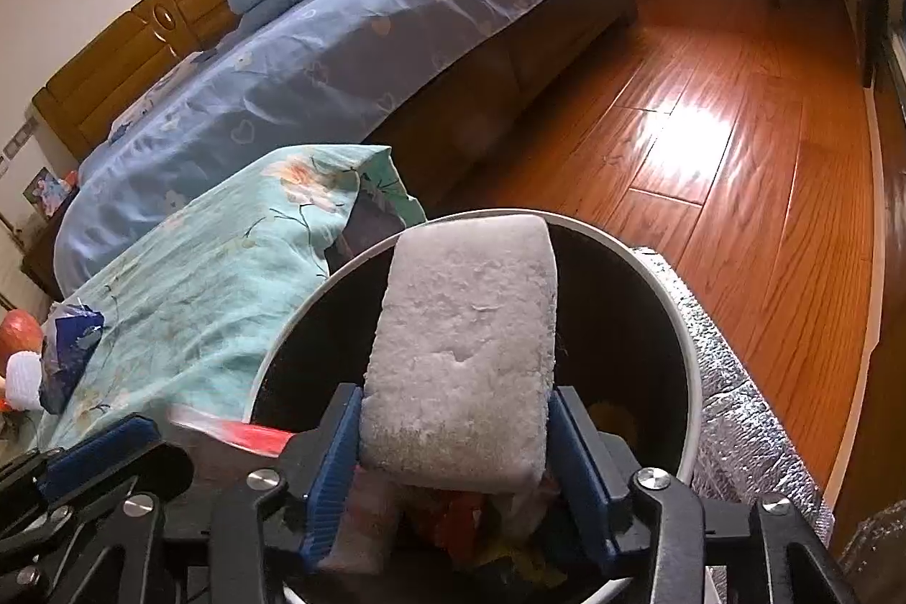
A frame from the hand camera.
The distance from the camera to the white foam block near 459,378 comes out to 109 mm.
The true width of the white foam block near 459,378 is 48 mm.
